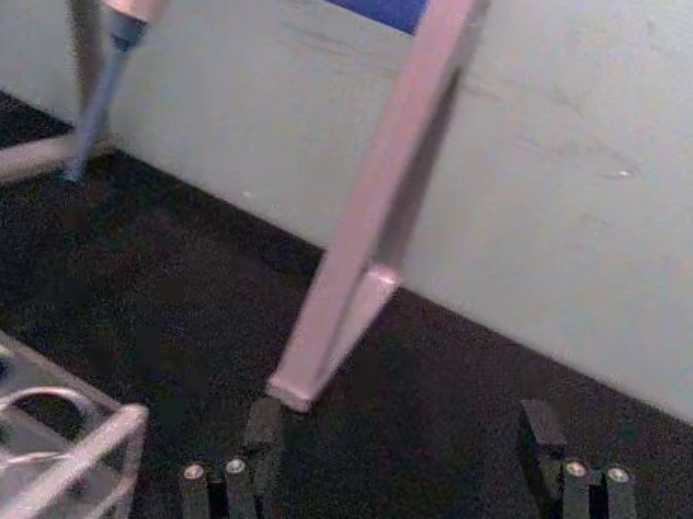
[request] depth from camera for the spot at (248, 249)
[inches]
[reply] About 18.3 in.
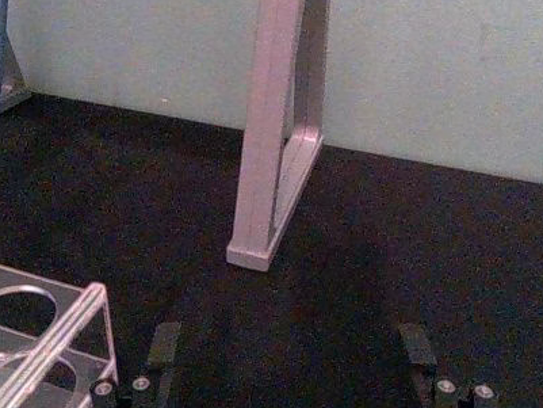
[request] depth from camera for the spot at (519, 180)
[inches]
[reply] About 16.6 in.
